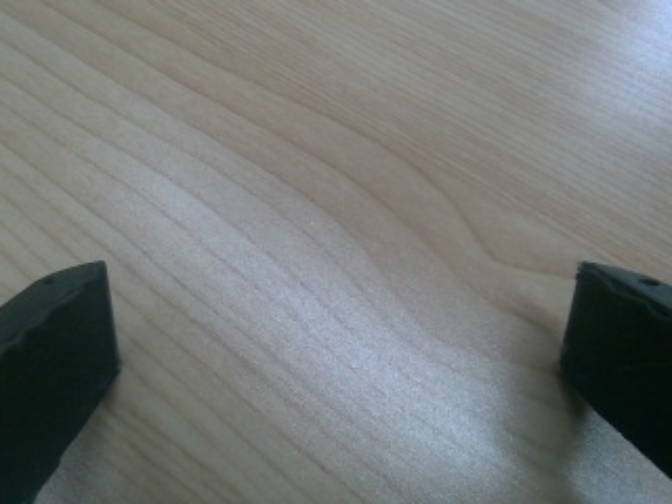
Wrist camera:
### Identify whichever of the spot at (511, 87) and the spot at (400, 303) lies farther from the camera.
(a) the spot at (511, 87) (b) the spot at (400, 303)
(a) the spot at (511, 87)

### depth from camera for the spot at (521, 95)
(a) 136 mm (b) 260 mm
(a) 136 mm

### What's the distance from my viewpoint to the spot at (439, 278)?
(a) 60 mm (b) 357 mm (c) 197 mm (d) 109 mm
(d) 109 mm

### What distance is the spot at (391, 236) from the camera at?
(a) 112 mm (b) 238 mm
(a) 112 mm

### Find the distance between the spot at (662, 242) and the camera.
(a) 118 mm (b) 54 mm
(a) 118 mm

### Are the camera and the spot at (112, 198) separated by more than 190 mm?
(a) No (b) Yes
(a) No

